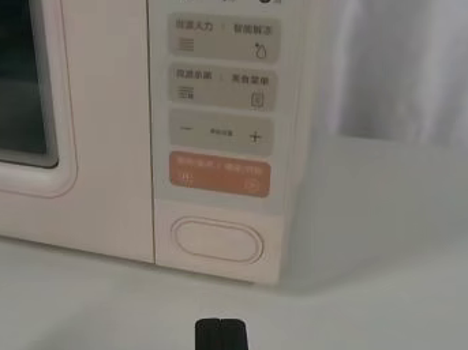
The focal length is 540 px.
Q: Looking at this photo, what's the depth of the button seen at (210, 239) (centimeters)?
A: 33.3
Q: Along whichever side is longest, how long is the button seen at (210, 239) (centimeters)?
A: 5.7
